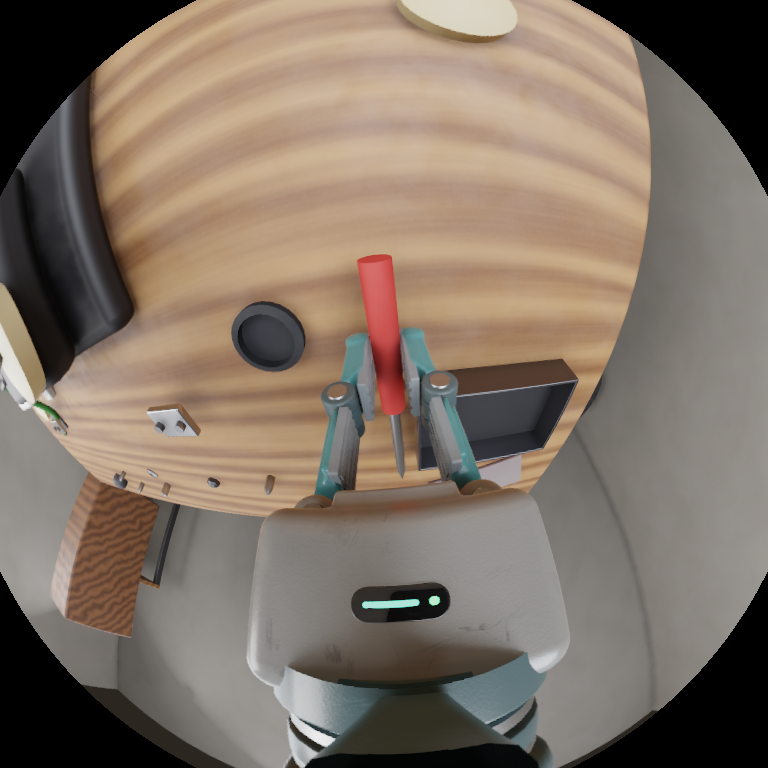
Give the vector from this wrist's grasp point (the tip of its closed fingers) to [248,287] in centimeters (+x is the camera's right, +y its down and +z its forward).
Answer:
(-9.1, -5.2, 0.9)

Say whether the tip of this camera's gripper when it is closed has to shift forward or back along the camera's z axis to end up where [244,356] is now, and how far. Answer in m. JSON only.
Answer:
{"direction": "forward", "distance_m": 0.035}

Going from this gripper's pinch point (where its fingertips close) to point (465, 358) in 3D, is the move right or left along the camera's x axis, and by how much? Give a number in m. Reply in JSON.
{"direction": "right", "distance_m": 0.061}

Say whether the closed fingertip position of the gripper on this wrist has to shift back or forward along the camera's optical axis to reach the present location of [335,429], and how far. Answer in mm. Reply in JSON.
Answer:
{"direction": "back", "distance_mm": 46}

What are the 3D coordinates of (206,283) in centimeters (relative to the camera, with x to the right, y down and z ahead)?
(-12.2, -6.9, 13.8)

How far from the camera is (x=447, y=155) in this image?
0.320ft

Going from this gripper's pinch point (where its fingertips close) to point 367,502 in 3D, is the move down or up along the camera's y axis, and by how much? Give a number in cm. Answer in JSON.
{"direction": "down", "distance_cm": 4.0}

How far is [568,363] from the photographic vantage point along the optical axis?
197mm

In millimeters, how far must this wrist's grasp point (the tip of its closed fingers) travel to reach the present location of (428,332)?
54

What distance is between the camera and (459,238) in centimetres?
13.1

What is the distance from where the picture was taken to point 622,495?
0.949 m

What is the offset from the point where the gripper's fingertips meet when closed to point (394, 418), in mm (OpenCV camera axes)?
(5, 34, 35)

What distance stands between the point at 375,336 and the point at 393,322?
0.011 m

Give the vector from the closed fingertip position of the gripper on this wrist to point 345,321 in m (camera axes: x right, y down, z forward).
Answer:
(-0.028, -0.031, 0.031)

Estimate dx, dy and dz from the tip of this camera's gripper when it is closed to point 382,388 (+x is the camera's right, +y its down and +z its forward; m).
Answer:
(-0.003, 0.014, 0.014)

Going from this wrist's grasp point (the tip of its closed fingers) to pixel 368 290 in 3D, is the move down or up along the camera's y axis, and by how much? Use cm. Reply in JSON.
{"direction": "up", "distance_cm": 3.1}

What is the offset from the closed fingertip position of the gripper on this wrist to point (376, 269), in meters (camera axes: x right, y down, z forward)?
(-0.005, -0.038, -0.034)

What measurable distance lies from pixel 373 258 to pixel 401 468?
17.1cm

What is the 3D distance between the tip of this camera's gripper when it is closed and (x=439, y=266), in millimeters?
69
